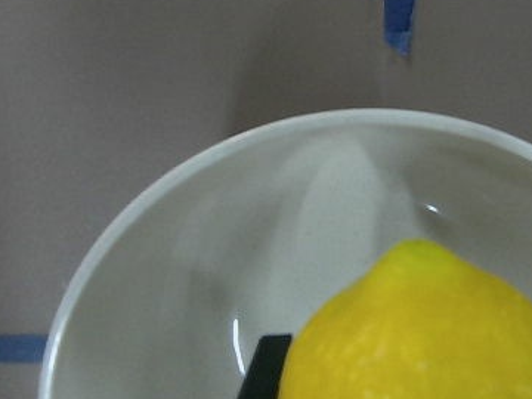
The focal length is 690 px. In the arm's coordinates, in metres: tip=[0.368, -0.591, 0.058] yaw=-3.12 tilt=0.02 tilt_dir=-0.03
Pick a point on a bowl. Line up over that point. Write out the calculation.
Bowl: at (228, 251)
Spot straight below the gripper: (408, 275)
Gap right in the image ≈ -0.056 m
Gap up in the image ≈ 0.013 m
Image right, in the arm's axes = (cos(yaw), sin(yaw)) = (cos(-3.12), sin(-3.12)) = (-1.000, -0.022)
Image up, in the arm's axes = (-sin(yaw), cos(yaw)) = (0.022, -1.000)
Move = gap right × image right + gap up × image up = -0.056 × (-1.000, -0.022) + 0.013 × (0.022, -1.000) = (0.056, -0.012) m
New position = tip + move = (0.368, -0.591) + (0.056, -0.012) = (0.424, -0.603) m
Distance to move = √(0.056² + (-0.012)²) = 0.057 m
Lined up to begin with (within 0.02 m)? 0.057 ≥ 0.02, so no
